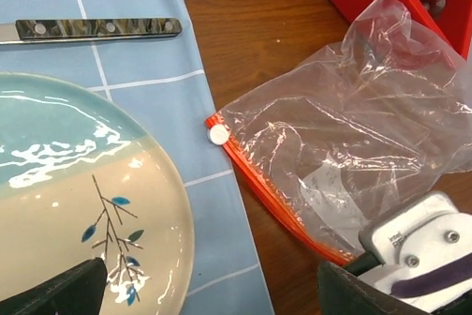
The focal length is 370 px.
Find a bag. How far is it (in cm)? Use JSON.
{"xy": [363, 122], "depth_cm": 33.2}
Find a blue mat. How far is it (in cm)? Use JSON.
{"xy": [214, 225], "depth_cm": 29.7}
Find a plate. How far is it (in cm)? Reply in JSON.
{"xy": [36, 216], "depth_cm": 22.3}
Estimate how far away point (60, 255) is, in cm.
22.9
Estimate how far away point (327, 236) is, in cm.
32.4
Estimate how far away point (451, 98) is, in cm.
31.5
